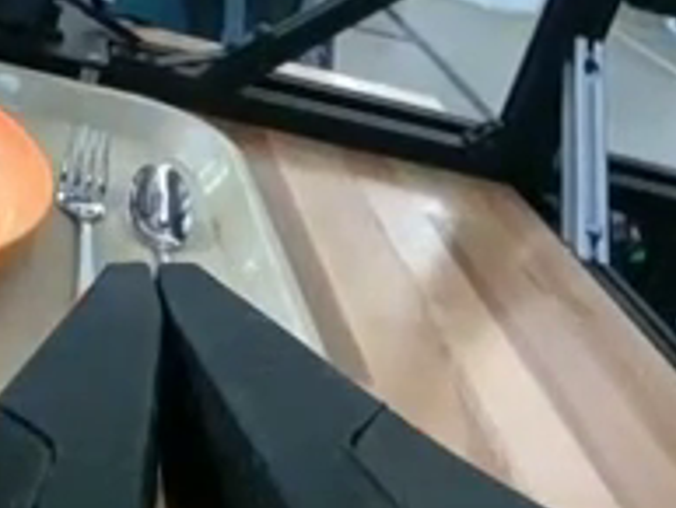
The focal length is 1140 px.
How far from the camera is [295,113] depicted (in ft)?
2.557

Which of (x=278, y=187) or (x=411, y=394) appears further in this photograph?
(x=278, y=187)

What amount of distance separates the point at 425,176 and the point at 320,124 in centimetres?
7.7

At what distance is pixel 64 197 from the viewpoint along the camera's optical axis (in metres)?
0.559

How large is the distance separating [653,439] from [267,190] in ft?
0.776

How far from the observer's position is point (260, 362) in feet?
0.278

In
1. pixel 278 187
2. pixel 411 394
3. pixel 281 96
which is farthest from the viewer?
pixel 281 96

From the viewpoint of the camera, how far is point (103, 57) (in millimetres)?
729

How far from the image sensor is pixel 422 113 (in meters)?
0.858

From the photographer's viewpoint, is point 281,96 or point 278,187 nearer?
point 278,187

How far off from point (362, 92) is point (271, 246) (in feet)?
1.000

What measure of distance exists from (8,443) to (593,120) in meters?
0.763

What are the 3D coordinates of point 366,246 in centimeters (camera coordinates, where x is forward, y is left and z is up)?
(64.0, -1.2, 0.5)

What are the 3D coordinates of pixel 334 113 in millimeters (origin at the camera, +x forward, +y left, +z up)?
(796, 4, 97)

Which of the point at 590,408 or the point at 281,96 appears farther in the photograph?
the point at 281,96

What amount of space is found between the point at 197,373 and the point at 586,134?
73.7 centimetres

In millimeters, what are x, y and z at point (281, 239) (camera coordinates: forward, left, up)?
(612, 31, 8)

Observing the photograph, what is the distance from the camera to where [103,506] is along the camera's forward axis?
0.203 feet

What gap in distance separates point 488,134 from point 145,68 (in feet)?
0.806

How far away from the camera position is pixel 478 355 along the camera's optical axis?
567 millimetres

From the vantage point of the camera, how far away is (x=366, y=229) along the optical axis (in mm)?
661

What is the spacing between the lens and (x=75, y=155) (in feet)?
2.017

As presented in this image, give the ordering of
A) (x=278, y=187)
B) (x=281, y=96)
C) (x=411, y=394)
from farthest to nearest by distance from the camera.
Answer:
(x=281, y=96) → (x=278, y=187) → (x=411, y=394)
